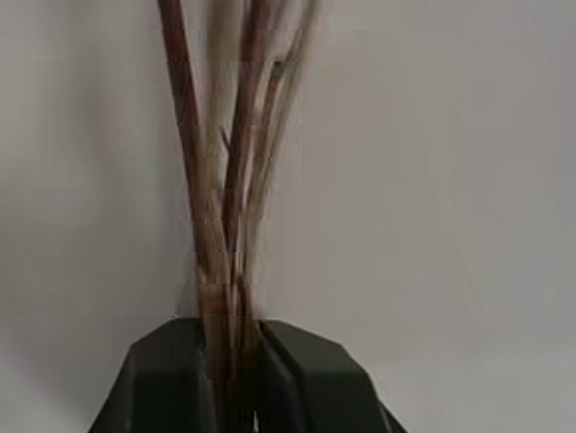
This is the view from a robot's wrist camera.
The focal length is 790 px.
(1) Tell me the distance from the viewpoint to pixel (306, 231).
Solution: It's roughly 101 mm from the lens.
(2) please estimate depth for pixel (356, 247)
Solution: About 103 mm.
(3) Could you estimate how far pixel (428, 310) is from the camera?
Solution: It's 107 mm away.
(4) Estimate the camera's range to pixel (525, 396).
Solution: Roughly 113 mm.
